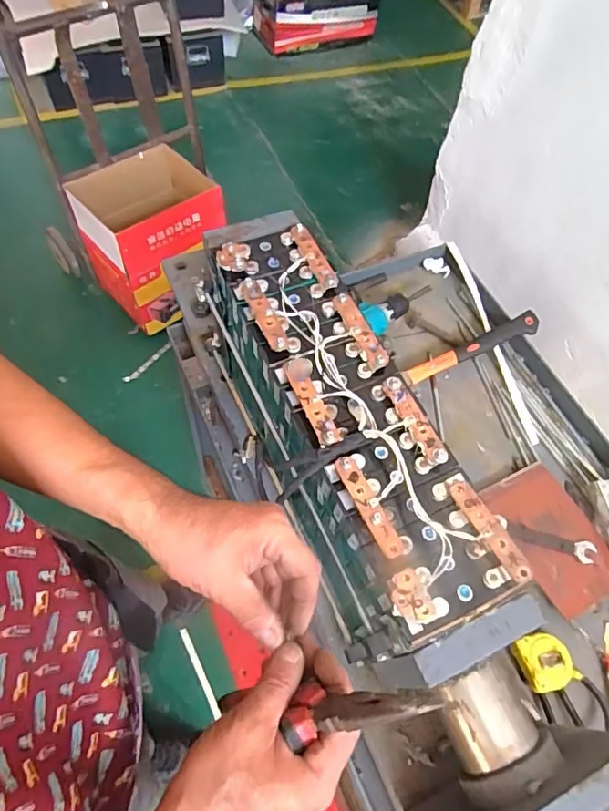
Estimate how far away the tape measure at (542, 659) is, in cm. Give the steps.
Edges: (531, 633), (561, 690)
Physical size ≈ 8.9 cm
Apparent size = √((561 - 531)² + (690 - 633)²) = 64 px
Focal length ≈ 520 px
Distance = focal length · physical size / apparent size = 520 · 8.9 / 64 = 72.3 cm
